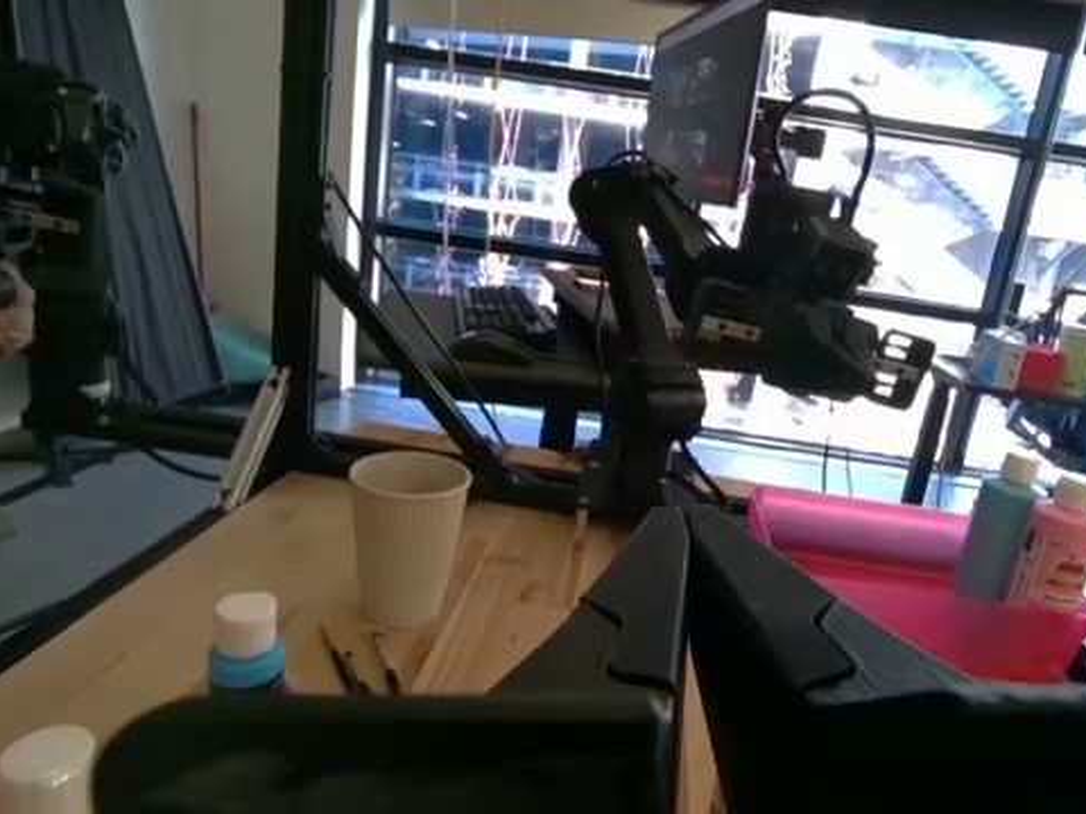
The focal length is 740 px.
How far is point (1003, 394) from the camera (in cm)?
213.4
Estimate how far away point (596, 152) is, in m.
3.427
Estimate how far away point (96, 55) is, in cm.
248.9
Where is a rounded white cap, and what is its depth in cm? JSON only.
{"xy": [245, 611], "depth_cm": 34.6}
